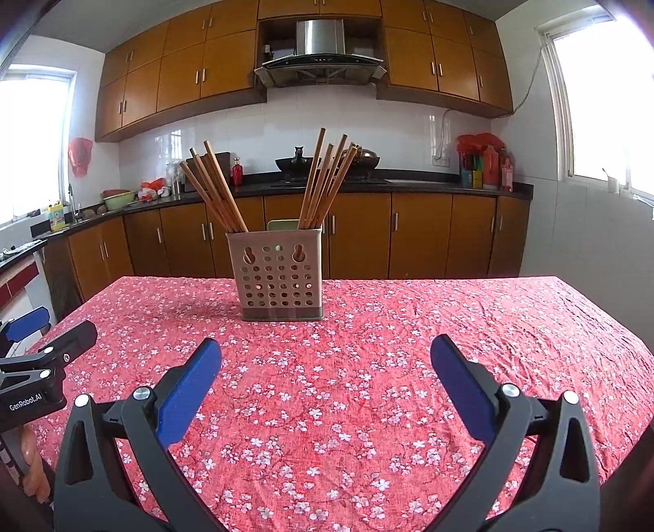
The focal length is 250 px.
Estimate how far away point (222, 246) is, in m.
1.512
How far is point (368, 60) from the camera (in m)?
1.217
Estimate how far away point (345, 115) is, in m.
1.746
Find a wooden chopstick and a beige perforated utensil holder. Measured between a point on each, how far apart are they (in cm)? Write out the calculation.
Wooden chopstick: pixel (223, 187), depth ~ 28.6 cm
Beige perforated utensil holder: pixel (278, 274), depth ~ 35.4 cm
Offset across the image ~ 12.4 cm
Depth offset = 35.4 - 28.6 = 6.8 cm
Distance = sqrt(offset across the image**2 + depth offset**2) = sqrt(12.4**2 + 6.8**2) = 14.1 cm
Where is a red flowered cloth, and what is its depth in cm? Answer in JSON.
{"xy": [330, 423], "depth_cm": 20.9}
